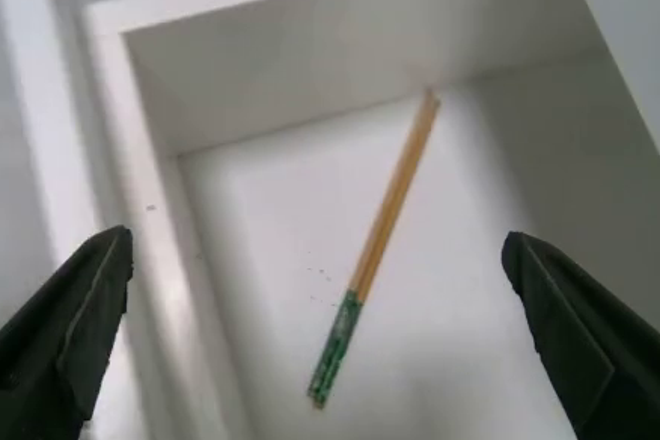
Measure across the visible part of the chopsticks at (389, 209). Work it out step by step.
Physical span ≈ 24.6 cm
Endpoints: (313, 403), (435, 95)
Apparent span = √((435 − 313)² + (403 − 95)²) = 331 px
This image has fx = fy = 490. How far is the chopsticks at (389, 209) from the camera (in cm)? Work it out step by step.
Distance from the camera = focal length × physical span / apparent span = 490 × 24.6 / 331 = 36.4 cm
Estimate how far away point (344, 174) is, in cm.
36.0
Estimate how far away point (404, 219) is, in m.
0.352
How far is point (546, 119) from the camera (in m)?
0.367
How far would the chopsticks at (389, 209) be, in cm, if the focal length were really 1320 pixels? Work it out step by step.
Distance from the camera = focal length × physical span / apparent span = 1320 × 24.6 / 331 = 98.1 cm
